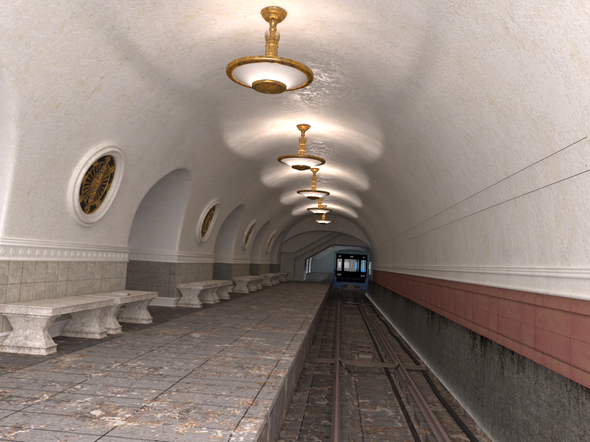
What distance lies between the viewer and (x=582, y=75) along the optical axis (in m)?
3.55

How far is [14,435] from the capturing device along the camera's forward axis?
3.06 meters

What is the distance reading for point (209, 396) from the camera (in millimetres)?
4173

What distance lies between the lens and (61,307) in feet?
18.4

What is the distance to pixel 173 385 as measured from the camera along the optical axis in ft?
14.6

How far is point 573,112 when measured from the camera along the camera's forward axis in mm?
3850

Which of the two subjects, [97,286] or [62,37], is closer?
[62,37]

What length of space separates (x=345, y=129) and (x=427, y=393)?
527cm

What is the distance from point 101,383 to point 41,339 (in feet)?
4.86

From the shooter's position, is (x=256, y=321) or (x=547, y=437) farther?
(x=256, y=321)

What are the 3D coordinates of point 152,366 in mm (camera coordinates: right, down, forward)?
(-1441, 1476, 5183)

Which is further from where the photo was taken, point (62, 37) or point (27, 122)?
point (27, 122)

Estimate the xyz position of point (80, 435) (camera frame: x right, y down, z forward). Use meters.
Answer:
(-1.31, 1.32, 3.14)

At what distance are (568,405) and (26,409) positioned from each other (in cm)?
439

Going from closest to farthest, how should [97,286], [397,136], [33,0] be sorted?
[33,0]
[97,286]
[397,136]

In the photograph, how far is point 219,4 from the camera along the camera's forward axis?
568cm

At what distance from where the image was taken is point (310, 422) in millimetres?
6940

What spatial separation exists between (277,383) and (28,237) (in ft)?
11.3

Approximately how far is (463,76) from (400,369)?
6.81 m

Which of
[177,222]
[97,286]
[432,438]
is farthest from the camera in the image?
[177,222]

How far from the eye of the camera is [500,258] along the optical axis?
246 inches

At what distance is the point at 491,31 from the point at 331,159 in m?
9.63

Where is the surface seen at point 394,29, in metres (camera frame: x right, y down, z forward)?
(1.07, -2.06, 5.48)
